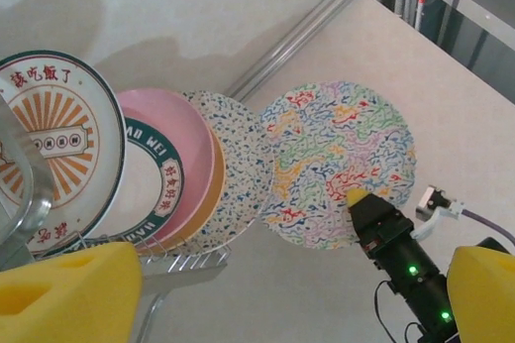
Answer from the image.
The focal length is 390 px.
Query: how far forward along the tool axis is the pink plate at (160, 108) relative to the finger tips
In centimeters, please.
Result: approximately 37.0 centimeters
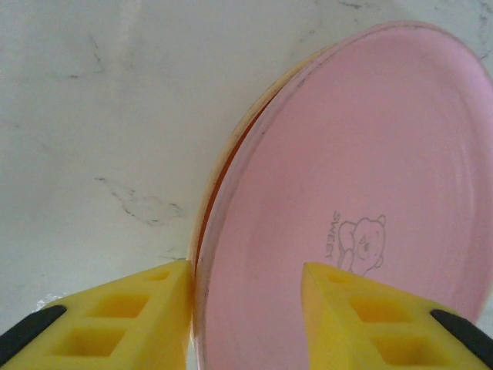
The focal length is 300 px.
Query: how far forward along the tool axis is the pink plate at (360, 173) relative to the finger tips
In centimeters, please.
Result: approximately 6.0 centimeters
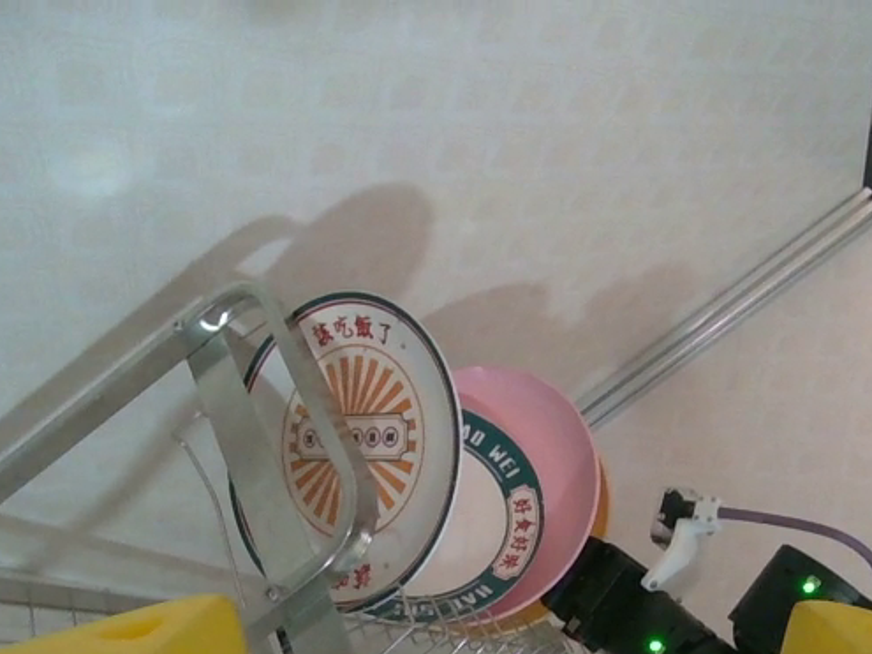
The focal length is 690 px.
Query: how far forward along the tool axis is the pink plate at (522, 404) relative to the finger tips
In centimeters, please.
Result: approximately 39.8 centimeters
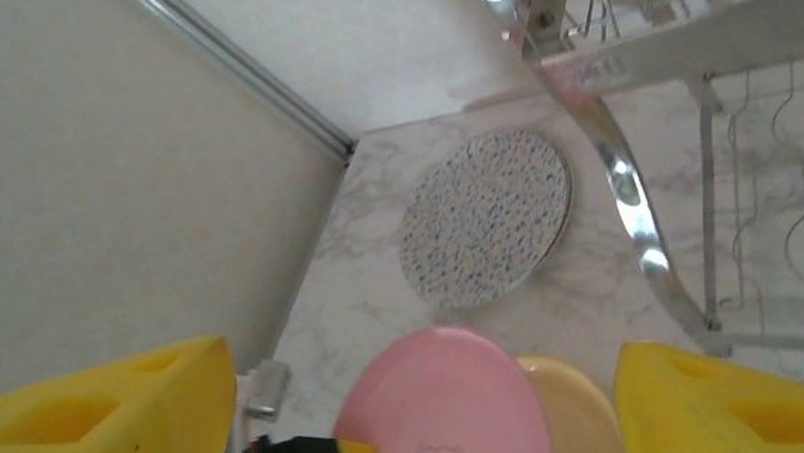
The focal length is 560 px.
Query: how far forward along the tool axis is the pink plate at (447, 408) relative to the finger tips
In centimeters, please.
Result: approximately 23.9 centimeters
